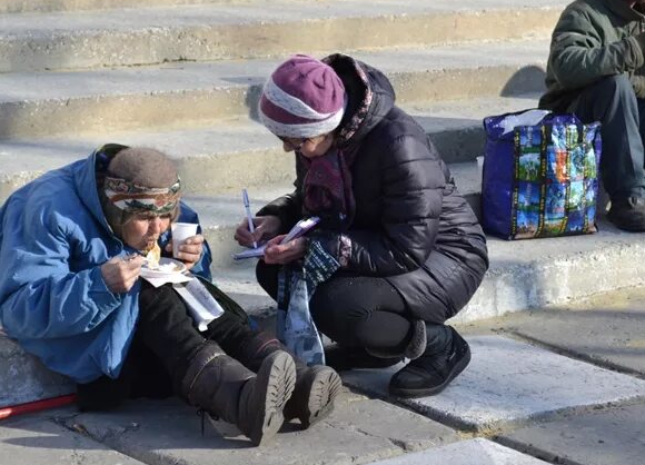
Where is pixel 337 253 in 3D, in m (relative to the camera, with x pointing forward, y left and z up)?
(4.28, -0.05, -0.06)

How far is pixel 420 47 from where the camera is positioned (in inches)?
285

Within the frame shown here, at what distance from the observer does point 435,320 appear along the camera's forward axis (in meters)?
4.47

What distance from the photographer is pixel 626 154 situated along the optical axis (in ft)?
19.2

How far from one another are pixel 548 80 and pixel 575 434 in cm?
236

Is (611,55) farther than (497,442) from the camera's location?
Yes

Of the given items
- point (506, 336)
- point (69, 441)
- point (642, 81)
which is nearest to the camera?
point (69, 441)

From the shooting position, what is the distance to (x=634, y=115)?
5878 mm

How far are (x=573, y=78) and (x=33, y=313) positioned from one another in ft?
9.15

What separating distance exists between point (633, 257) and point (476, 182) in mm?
727

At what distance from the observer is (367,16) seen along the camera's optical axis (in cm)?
701

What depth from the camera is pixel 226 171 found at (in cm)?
561

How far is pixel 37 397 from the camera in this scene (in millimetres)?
4221

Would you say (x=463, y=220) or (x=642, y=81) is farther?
(x=642, y=81)

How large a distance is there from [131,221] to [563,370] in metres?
1.54

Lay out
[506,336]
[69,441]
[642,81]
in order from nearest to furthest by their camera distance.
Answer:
[69,441] → [506,336] → [642,81]

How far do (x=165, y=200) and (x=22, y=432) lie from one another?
78cm

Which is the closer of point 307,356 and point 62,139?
point 307,356

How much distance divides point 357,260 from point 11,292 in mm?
1030

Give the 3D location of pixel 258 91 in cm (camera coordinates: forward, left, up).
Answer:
(615, 28, 61)

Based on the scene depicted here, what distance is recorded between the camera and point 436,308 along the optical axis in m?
4.44

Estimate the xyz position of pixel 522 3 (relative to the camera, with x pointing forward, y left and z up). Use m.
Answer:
(7.75, -1.09, 1.25)

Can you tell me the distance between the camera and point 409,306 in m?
4.37
